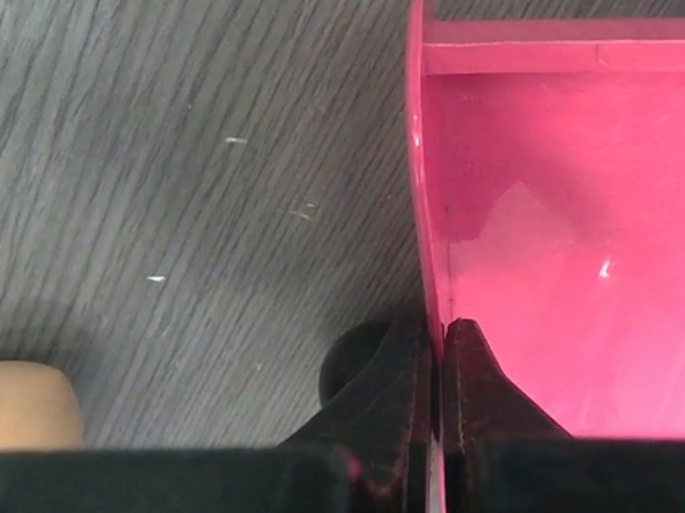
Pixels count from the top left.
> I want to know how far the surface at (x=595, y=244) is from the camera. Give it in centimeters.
15.8cm.
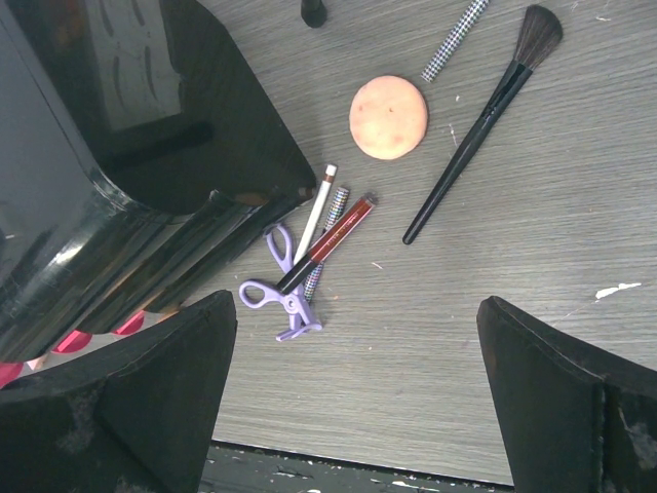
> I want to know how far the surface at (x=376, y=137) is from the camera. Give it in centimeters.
32.1cm.
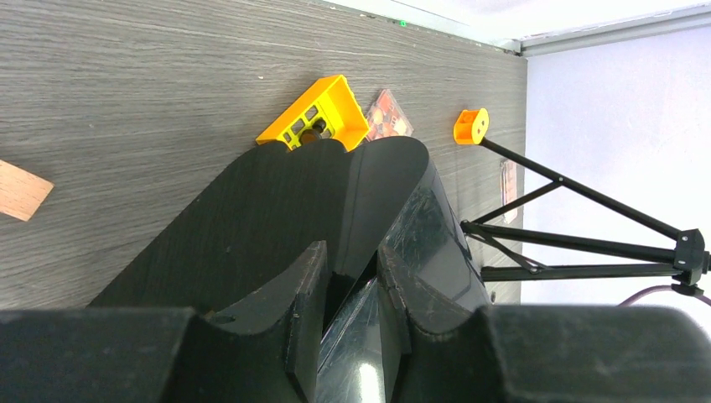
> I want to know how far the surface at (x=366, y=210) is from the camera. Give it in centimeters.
17.6cm.
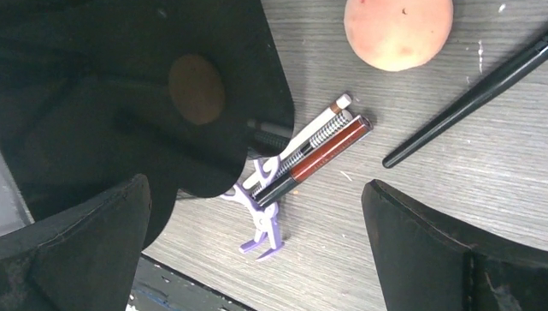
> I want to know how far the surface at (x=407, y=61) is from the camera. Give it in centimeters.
20.8cm.
